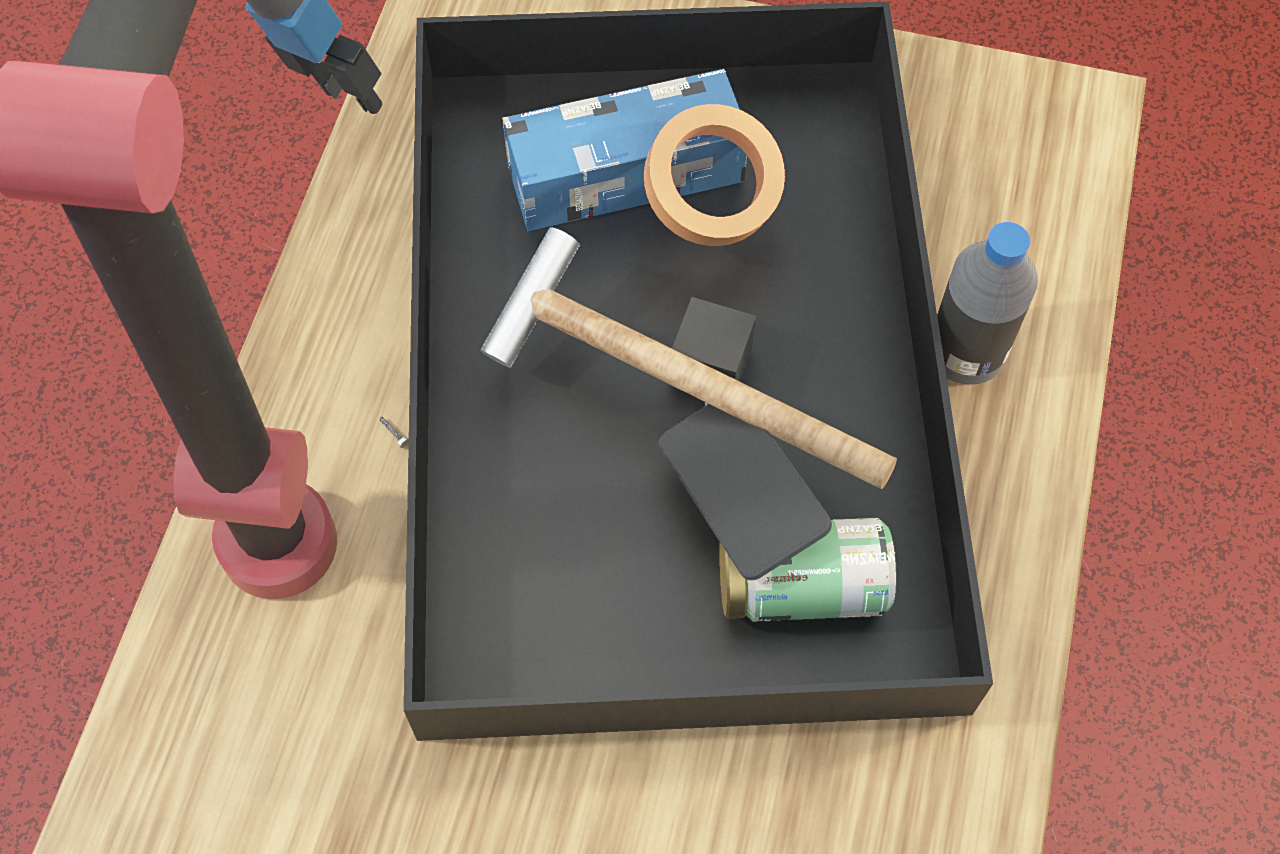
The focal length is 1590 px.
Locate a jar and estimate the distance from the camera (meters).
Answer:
[820, 578], 1.124 meters

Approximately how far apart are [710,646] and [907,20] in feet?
5.398

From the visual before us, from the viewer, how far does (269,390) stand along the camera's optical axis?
1267 mm

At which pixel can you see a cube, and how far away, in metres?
(716,337), 1.227 metres

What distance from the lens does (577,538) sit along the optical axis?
1.208 metres

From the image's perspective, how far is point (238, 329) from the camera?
2290 millimetres

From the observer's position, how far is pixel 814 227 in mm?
1335

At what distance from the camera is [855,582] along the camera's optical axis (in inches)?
44.31

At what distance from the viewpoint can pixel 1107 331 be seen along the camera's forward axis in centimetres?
129.5

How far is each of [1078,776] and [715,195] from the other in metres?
1.035

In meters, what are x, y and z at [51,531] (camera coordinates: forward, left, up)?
(2.148, 0.793, -0.141)

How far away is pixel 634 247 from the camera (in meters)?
1.326

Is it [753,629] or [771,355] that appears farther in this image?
[771,355]

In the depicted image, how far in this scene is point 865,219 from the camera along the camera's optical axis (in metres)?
1.339

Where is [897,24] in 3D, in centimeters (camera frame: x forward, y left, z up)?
(254.7, -41.1, 64.3)

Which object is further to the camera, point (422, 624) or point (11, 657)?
point (11, 657)

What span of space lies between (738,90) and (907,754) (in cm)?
60.0

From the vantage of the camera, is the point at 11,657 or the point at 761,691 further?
the point at 11,657

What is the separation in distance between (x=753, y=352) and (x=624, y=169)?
0.182 m
